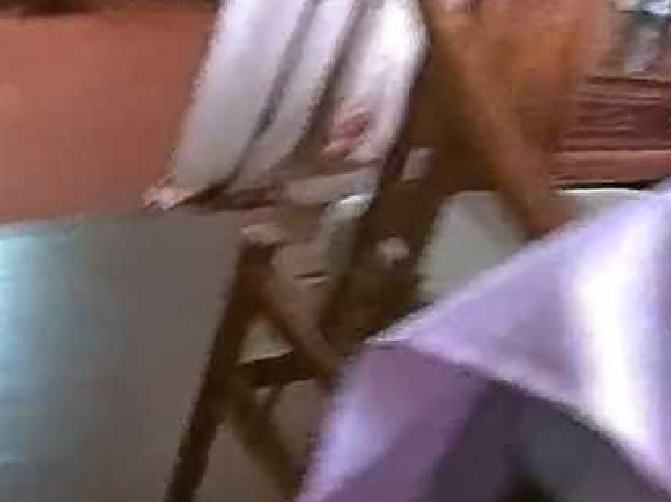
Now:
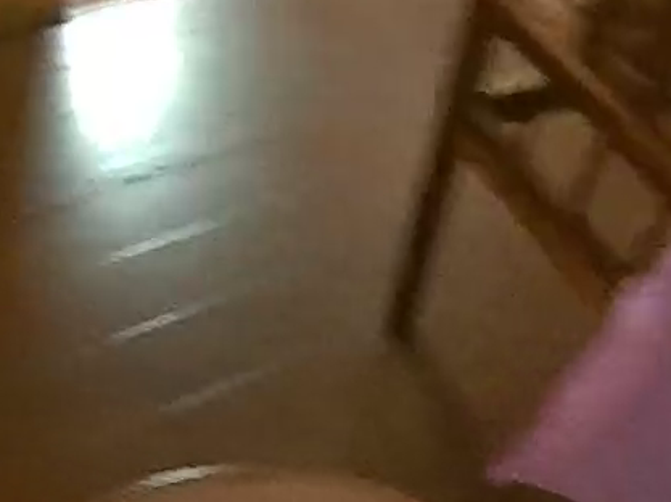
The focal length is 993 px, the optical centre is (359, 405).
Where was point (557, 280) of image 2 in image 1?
out of view
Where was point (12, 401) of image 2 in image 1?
out of view
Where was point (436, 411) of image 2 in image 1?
out of view
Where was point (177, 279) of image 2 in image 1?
out of view
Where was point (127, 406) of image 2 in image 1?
out of view
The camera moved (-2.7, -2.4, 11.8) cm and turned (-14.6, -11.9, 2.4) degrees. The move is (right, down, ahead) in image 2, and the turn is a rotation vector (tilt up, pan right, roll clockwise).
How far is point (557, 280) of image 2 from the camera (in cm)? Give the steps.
Match in image 1: out of view, so can't triangulate
Depth ≈ 111.2 cm
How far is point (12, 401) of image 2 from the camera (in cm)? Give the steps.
Match in image 1: out of view, so can't triangulate
Depth ≈ 92.6 cm
